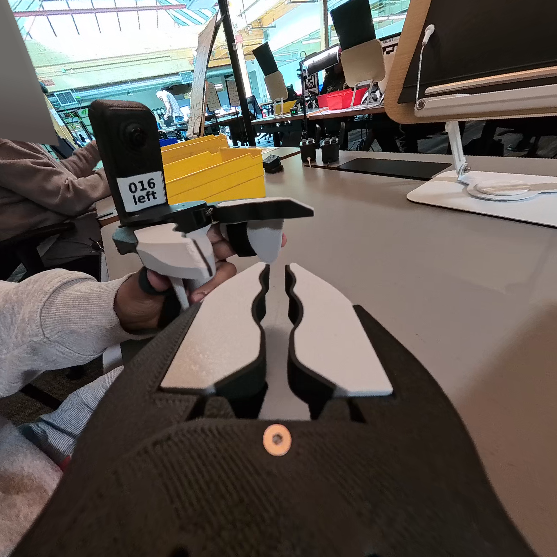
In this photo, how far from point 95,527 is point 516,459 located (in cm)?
20.1

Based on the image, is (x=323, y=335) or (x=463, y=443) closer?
(x=463, y=443)

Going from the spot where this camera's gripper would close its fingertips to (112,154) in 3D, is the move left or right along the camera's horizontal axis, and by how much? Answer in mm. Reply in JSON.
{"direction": "left", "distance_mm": 126}

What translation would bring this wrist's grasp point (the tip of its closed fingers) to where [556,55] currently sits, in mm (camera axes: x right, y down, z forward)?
(272, -211, 83)

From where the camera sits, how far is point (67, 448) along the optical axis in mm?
253

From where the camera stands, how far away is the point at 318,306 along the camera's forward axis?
0.096 m

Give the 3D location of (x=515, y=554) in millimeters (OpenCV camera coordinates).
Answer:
(40, 47, 40)

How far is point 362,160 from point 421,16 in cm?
34.8

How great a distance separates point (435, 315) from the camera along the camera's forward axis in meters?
0.219

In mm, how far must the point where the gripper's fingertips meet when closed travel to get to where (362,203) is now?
361

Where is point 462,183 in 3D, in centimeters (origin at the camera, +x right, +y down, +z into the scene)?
(32.9, -16.9, 41.7)

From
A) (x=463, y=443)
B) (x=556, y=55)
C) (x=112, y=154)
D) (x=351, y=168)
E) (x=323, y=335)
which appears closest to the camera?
(x=463, y=443)

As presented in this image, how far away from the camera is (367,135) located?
1.926 meters

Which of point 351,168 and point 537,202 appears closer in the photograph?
point 537,202

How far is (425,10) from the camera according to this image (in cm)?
31.0

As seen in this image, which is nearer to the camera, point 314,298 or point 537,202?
point 314,298

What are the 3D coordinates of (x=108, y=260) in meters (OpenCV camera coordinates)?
(-0.328, -0.036, 0.451)

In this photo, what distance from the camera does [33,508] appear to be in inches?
7.58

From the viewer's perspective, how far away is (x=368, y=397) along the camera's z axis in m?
0.064

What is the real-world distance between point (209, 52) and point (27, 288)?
118.7 centimetres

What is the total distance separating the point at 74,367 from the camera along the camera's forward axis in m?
1.154

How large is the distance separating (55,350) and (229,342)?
0.257 meters

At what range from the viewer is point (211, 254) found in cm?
20.4

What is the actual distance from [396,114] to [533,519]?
1.461 feet

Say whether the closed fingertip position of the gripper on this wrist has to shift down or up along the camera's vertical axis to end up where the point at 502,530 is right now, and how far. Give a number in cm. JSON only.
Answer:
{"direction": "down", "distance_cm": 5.3}

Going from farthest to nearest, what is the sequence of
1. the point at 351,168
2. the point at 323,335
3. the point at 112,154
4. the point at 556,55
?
the point at 351,168
the point at 556,55
the point at 112,154
the point at 323,335

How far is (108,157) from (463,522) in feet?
0.832
